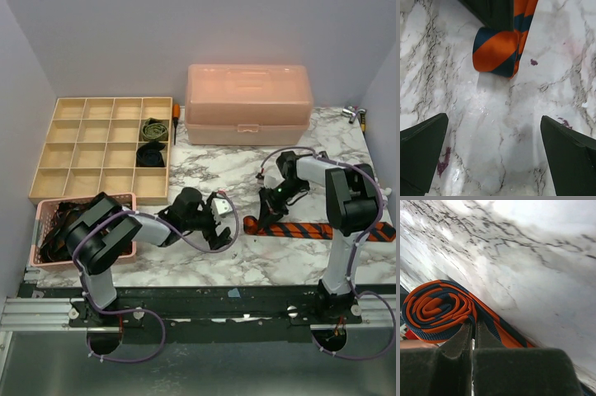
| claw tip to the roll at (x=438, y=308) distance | 3.6 centimetres |
